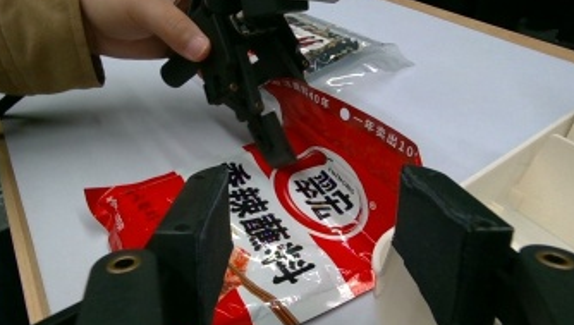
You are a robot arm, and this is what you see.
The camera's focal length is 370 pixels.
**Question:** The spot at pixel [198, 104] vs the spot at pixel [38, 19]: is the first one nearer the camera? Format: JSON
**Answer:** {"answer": false}

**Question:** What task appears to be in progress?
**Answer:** Handling a packet with grippers.

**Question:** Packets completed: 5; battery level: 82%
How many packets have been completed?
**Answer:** 5 packets.

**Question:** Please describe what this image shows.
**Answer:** A hand-held gripper device is positioned over a red and white packet with Chinese writing on a white table, with another clear-edged package behind it and a pale container at the right.

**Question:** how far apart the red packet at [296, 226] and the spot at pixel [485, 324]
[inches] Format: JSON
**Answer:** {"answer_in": 6.6}

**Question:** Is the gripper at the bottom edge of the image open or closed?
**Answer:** It is open.

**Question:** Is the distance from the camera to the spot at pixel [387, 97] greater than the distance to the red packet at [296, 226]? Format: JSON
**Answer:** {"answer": true}

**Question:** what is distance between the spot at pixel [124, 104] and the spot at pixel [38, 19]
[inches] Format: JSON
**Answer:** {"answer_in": 4.6}

